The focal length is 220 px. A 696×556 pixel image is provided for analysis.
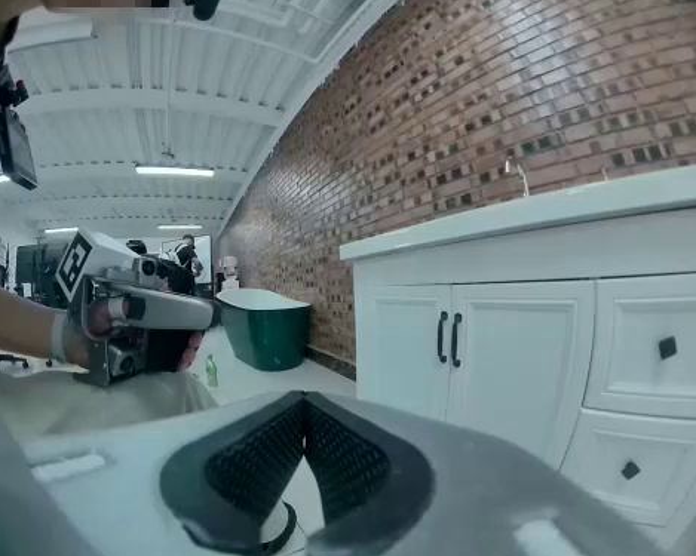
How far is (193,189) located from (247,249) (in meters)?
2.04

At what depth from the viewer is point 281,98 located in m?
2.20

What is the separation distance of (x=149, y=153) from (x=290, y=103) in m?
2.37

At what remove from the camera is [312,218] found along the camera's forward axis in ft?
6.13

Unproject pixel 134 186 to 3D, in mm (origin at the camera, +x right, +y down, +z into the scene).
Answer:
(-4122, -1894, 3020)

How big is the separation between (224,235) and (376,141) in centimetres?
513.2

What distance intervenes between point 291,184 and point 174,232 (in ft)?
14.80

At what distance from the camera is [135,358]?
155 mm

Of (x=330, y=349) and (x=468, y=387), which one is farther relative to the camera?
(x=330, y=349)

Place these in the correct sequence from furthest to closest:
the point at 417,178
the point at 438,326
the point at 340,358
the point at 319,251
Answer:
the point at 319,251, the point at 340,358, the point at 417,178, the point at 438,326

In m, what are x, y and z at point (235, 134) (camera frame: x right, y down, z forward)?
(-1.522, -2.080, 2.599)

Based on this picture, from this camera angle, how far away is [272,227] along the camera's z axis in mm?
2593

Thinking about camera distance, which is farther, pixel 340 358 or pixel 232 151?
pixel 232 151

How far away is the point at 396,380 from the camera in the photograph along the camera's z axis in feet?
2.14

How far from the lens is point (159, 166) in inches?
89.03

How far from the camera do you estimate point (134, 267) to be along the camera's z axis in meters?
0.17

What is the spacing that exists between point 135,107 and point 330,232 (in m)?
2.61

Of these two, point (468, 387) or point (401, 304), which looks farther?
point (401, 304)

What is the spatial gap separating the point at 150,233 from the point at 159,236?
24.2 centimetres

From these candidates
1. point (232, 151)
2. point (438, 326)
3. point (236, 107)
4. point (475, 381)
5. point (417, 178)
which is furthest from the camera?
point (232, 151)

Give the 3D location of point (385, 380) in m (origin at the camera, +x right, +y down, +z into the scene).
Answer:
(0.126, 0.327, 0.692)

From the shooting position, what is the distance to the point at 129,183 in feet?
9.42

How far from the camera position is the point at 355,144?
141.2cm
